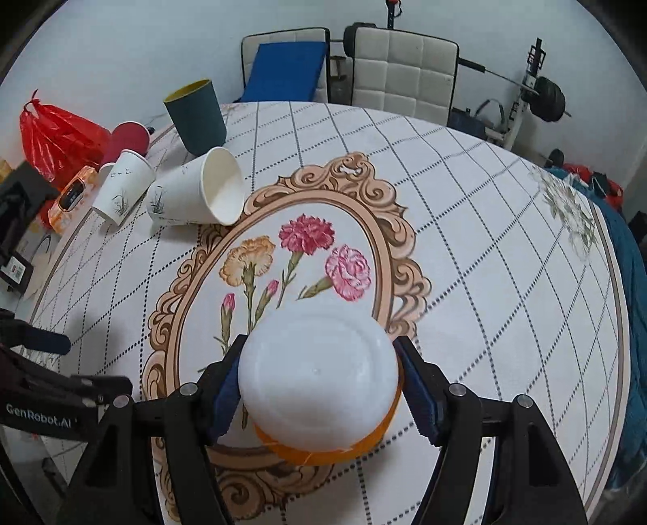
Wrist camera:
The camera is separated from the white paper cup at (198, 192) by 18.1cm.
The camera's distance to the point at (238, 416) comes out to 13.9cm.
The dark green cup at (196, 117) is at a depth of 24.1cm.
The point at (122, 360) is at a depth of 15.9cm.
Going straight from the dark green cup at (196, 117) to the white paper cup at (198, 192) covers 14.9cm.
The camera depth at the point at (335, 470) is 11.9cm.
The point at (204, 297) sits 18.9cm from the camera.
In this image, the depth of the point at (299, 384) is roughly 7.7cm.
